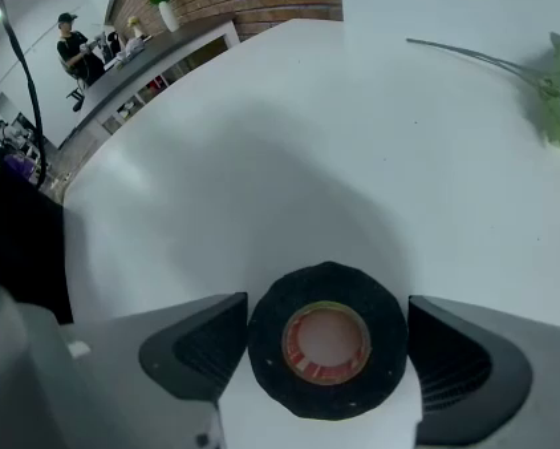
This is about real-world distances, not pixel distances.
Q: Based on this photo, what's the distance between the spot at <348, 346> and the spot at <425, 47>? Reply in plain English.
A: Best guess: 0.383 meters.
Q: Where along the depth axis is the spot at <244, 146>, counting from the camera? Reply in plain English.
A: About 0.189 meters from the camera.
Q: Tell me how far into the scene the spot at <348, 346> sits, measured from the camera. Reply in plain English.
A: Somewhere near 0.081 meters.
